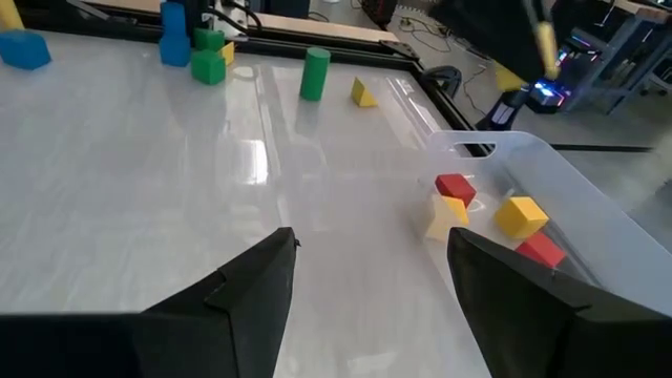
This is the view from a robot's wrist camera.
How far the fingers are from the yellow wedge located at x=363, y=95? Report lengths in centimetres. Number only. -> 39.5
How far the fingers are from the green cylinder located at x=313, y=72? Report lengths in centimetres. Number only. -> 37.7
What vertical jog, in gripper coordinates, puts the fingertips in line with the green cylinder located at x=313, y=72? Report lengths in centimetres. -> 4.1 up
